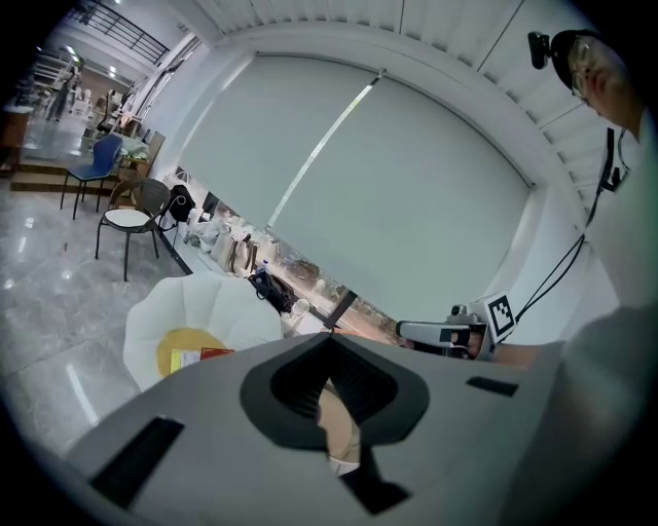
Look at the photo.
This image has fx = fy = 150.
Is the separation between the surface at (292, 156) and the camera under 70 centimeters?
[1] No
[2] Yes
1
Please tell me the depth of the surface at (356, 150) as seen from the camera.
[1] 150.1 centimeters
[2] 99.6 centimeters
2
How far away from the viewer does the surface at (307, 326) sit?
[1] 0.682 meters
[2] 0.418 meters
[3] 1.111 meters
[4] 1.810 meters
3
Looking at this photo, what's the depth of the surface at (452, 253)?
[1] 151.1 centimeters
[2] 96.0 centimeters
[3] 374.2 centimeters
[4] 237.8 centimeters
2
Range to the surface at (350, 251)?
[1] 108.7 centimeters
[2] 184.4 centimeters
1
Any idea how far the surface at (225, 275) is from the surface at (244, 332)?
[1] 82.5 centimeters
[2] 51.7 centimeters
2
